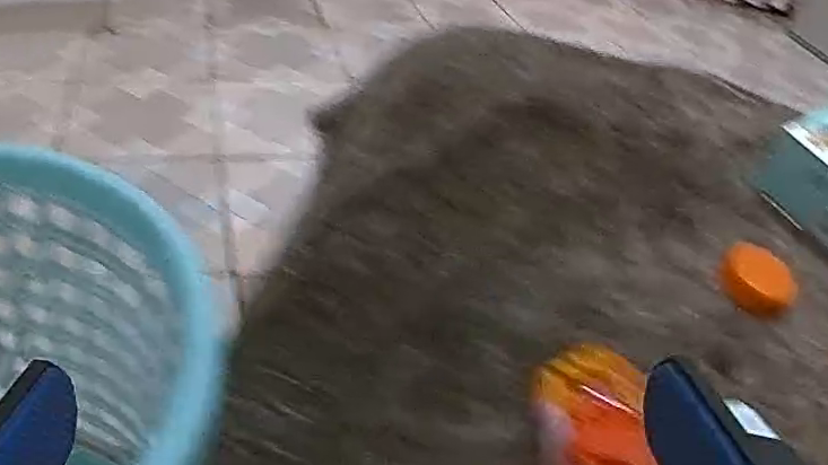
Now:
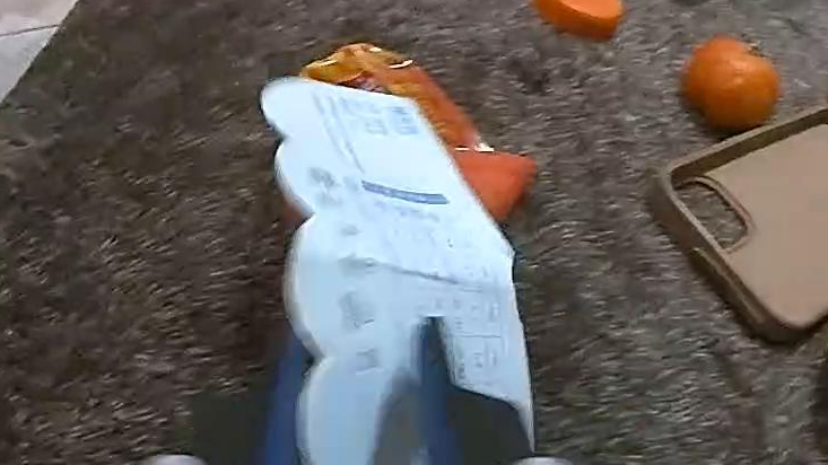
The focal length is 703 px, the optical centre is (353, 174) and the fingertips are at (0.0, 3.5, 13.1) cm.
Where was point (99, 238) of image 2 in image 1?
out of view
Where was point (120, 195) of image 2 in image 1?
out of view
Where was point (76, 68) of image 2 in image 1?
[326, 332]
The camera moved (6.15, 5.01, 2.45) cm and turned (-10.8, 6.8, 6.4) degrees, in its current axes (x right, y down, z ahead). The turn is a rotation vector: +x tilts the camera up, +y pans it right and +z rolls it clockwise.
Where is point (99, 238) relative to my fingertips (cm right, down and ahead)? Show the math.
Same point in image 1: out of view, so can't triangulate
Depth ≈ 18.2 cm
Right of the camera ≈ -6.9 cm
Down from the camera ≈ 1.7 cm
From the fingertips = (right, down, depth) - fingertips = (-6.9, 1.7, 18.2) - (0.0, 3.5, 13.1) = (-6.9, -1.8, 5.1) cm
Between the fingers? no
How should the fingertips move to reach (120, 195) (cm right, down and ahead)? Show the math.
Same point in image 1: out of view, so can't triangulate
Depth ≈ 19.3 cm
Right of the camera ≈ -6.7 cm
Down from the camera ≈ 0.6 cm
From the fingertips = (right, down, depth) - fingertips = (-6.7, 0.6, 19.3) - (0.0, 3.5, 13.1) = (-6.7, -2.9, 6.2) cm
Between the fingers? no
